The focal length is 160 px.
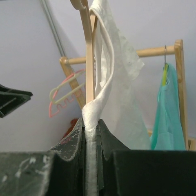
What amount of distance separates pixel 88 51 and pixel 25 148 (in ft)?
3.312

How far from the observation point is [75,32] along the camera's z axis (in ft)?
3.346

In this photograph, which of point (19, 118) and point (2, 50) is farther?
point (19, 118)

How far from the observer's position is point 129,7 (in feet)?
2.534

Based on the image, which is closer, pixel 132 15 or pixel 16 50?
pixel 132 15

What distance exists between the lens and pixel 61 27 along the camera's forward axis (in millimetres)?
1070

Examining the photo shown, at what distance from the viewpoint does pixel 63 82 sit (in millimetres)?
776

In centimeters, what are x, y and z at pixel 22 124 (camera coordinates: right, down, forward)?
(-46.4, 16.1, 97.0)

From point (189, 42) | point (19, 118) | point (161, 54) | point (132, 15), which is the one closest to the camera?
point (161, 54)

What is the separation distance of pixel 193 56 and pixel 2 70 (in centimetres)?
96.2

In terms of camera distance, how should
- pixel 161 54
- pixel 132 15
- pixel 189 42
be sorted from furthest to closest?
pixel 132 15, pixel 189 42, pixel 161 54

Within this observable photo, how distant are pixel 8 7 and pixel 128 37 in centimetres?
67.4

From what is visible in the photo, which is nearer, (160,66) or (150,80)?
(160,66)

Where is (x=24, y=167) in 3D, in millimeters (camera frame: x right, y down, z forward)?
(-16, 15, 33)

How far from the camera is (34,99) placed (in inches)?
40.30

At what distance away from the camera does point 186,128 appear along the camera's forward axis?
639 millimetres

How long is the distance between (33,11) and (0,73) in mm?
438

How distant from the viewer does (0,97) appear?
1.330 ft

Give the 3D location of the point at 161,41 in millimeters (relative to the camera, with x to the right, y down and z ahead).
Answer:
(303, -272, 764)

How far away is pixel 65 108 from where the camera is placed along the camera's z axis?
123.1cm

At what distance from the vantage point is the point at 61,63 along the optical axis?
764 mm

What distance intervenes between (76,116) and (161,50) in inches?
37.37

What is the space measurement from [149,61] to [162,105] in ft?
1.502
